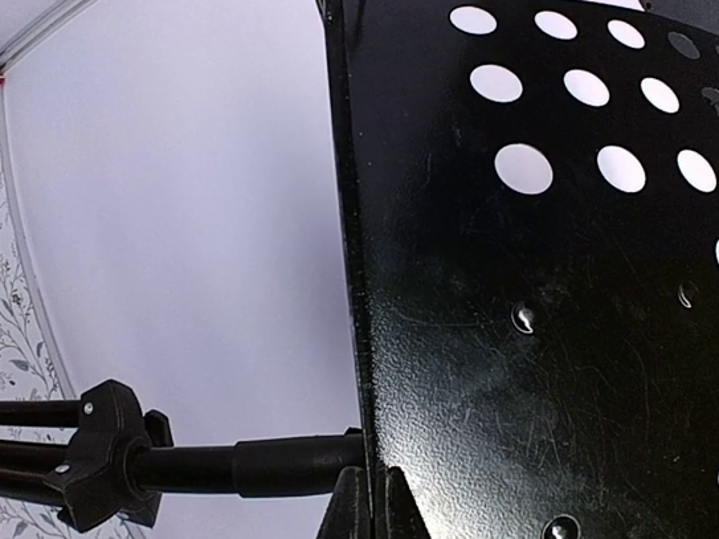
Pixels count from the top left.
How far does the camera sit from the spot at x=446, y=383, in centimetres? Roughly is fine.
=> 12 cm
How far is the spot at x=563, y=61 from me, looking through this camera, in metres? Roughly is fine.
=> 0.17 m
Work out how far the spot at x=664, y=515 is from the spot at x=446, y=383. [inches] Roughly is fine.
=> 3 in
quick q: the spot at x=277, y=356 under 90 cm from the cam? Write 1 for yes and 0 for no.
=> 1
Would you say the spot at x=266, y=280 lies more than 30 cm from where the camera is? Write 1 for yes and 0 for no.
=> 1
